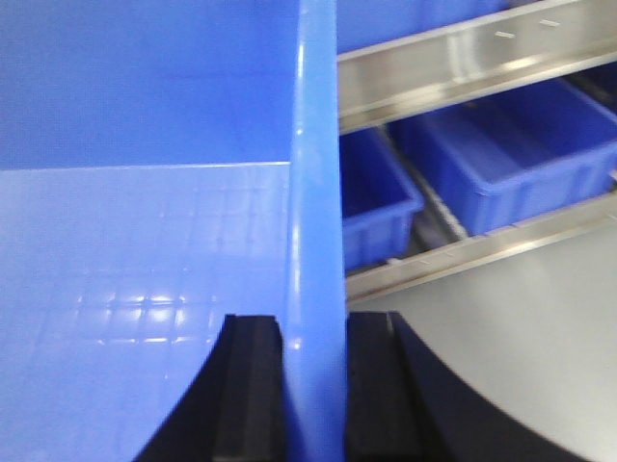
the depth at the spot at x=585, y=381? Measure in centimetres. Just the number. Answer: 102.8
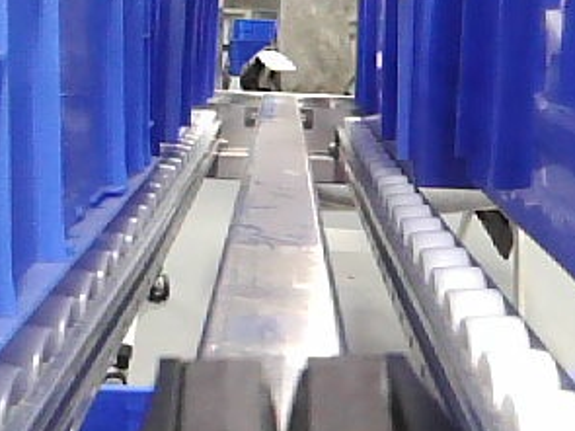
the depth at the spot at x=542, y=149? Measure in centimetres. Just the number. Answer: 43.8
